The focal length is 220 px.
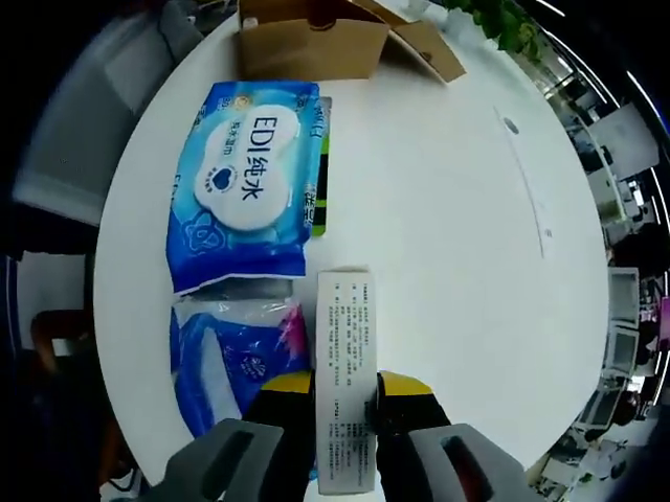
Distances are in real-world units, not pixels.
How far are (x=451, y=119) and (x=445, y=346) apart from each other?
0.906 feet

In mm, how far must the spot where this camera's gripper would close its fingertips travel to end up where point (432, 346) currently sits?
80

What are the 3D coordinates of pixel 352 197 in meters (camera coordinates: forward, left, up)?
(0.176, -0.006, 0.059)

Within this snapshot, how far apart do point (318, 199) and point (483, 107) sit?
0.35m

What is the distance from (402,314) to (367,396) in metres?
0.10

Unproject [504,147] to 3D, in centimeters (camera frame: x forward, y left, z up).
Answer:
(23.9, -24.4, 18.6)

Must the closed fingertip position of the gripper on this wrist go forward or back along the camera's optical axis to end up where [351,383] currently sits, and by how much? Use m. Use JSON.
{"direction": "back", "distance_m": 0.042}

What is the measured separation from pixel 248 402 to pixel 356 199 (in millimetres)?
163

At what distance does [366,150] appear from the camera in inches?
7.32

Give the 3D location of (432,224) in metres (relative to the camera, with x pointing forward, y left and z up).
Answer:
(0.188, -0.080, 0.040)

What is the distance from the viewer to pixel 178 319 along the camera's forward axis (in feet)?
0.36

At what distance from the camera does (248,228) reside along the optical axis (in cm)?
12.6

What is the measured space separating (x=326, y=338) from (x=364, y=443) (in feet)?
0.18

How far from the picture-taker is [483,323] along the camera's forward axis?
18.7cm

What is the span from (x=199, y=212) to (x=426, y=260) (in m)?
0.18

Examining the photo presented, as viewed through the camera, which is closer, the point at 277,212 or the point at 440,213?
the point at 277,212

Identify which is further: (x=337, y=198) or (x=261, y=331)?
(x=337, y=198)

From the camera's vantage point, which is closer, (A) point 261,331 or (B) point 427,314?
(A) point 261,331

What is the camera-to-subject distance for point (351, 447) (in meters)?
0.08

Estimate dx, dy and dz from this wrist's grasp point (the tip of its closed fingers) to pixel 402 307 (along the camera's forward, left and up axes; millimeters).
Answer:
(44, -35, 23)

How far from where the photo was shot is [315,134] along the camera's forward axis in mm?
136

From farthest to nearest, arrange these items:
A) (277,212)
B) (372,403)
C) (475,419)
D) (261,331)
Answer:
(475,419) > (277,212) > (261,331) > (372,403)

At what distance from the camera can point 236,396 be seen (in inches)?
3.49

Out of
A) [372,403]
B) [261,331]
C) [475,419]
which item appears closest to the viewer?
[372,403]

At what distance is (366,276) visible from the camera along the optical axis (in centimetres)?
10.4

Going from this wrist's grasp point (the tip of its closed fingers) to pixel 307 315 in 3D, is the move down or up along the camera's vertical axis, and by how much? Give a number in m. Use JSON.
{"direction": "up", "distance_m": 0.021}

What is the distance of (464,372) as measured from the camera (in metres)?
0.18
